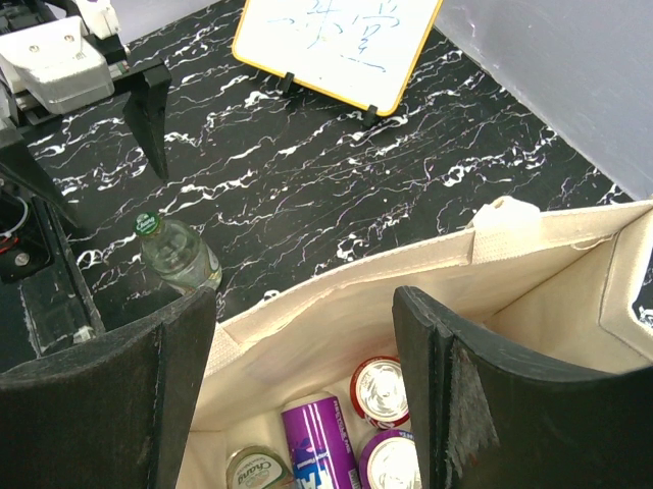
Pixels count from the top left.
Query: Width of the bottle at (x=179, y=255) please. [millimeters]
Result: 60
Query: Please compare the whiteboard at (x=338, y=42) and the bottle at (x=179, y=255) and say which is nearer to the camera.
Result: bottle
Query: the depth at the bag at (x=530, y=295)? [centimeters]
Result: 34.6
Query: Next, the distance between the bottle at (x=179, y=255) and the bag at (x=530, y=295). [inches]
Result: 13.5
